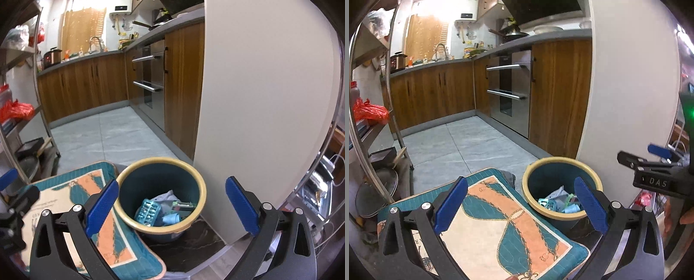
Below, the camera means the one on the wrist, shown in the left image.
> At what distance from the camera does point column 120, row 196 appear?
Roughly 0.330 meters
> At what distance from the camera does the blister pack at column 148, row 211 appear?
Roughly 0.397 meters
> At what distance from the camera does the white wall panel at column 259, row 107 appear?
Roughly 0.208 meters
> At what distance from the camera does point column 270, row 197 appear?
Roughly 0.223 meters
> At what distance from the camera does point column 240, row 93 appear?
Roughly 0.233 meters
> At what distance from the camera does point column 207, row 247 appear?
Roughly 0.390 meters
